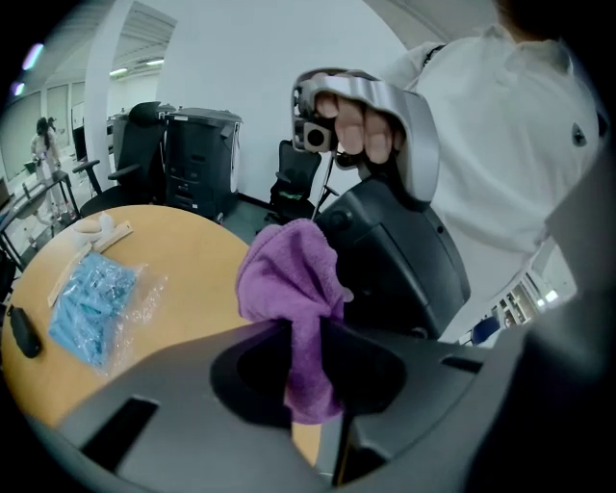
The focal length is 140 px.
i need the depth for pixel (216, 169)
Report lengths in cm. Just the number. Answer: 102.7
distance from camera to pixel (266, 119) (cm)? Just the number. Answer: 127.8
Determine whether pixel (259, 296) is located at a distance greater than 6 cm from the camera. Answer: Yes
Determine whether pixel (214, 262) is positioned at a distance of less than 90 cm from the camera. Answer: Yes
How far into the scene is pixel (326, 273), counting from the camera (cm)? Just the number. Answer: 9.9
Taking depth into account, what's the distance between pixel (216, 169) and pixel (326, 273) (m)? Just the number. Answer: 1.369
